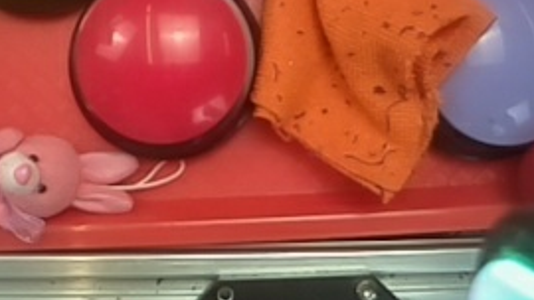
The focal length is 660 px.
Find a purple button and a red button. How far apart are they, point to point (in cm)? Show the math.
Purple button: pixel (523, 66), depth ≈ 26.1 cm
Red button: pixel (163, 58), depth ≈ 26.5 cm
Gap across the image ≈ 14.5 cm
Depth gap = 26.5 - 26.1 = 0.4 cm
Distance = sqrt(gap across the image^2 + depth gap^2) = sqrt(14.5^2 + 0.4^2) = 14.5 cm
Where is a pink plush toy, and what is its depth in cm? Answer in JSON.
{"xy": [18, 178], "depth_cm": 26.6}
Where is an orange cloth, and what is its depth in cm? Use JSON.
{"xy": [355, 38], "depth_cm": 25.7}
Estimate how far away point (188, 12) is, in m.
0.266
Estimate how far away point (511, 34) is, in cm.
26.1
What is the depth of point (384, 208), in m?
0.284
